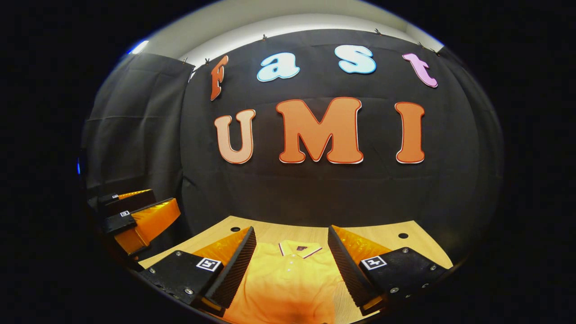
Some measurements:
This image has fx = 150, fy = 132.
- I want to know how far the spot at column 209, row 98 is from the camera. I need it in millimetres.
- 709 mm, roughly.
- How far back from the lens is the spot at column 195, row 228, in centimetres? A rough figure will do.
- Maybe 68 cm.
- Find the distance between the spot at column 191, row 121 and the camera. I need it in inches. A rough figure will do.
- 26 in or so.
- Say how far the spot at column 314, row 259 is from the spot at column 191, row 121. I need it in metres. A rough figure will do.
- Close to 0.97 m.
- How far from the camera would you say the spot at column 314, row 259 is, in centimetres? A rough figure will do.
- That's 40 cm.
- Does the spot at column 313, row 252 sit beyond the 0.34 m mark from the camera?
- Yes.
